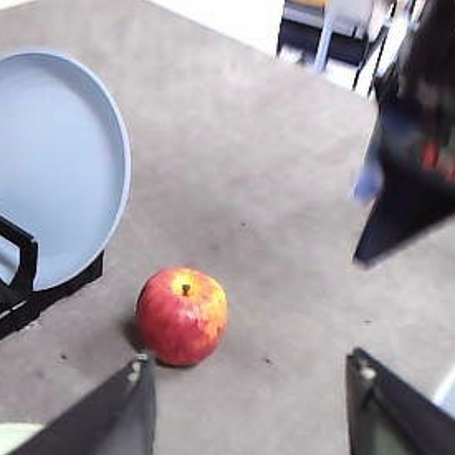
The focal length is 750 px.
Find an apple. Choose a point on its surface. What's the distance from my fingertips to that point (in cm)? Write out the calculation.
Where the fingertips would meet: pixel (251, 375), depth: about 13.3 cm
Apple: pixel (182, 313), depth: about 56.9 cm
Ahead = object depth - fingertip depth = 56.9 - 13.3 = 43.6 cm
Right of the fingertips: about -5.3 cm
Down from the fingertips: about 4.1 cm
Straight-line distance = sqrt(ahead^2 + right^2 + down^2) = sqrt(43.6^2 + (-5.3)^2 + 4.1^2) = 44.1 cm
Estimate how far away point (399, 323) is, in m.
0.68
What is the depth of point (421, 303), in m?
0.71
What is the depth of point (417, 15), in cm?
39.5
